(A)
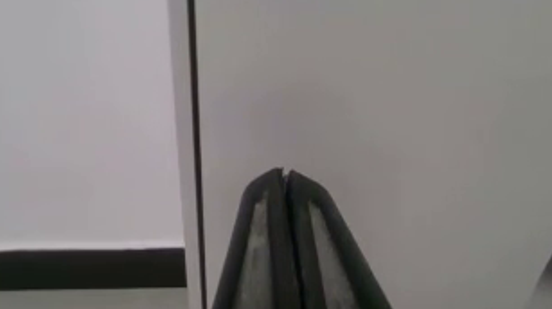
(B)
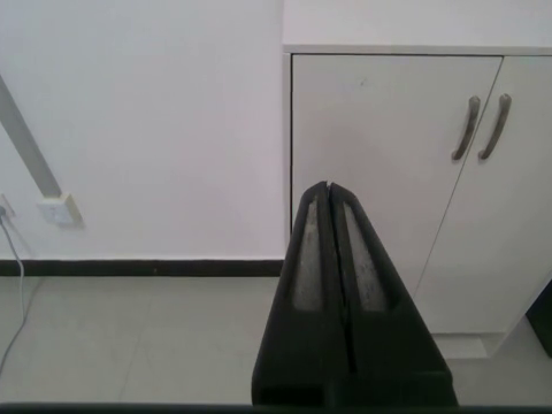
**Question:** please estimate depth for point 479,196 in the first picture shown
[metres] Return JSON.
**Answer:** {"value_m": 0.417}

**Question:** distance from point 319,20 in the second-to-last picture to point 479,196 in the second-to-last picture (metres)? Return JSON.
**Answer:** {"value_m": 0.178}

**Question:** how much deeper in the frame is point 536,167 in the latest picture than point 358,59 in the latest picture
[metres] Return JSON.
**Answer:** {"value_m": 0.111}

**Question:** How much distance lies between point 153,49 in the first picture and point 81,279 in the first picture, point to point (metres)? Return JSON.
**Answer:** {"value_m": 0.386}

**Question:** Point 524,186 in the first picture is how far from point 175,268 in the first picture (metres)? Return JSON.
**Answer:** {"value_m": 0.569}

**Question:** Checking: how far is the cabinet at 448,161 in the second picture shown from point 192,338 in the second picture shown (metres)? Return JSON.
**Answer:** {"value_m": 0.895}

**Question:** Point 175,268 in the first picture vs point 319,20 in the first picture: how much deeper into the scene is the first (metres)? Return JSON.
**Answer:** {"value_m": 0.532}

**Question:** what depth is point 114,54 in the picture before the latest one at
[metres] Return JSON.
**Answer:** {"value_m": 0.670}

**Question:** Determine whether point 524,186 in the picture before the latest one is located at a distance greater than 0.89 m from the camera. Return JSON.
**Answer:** {"value": false}

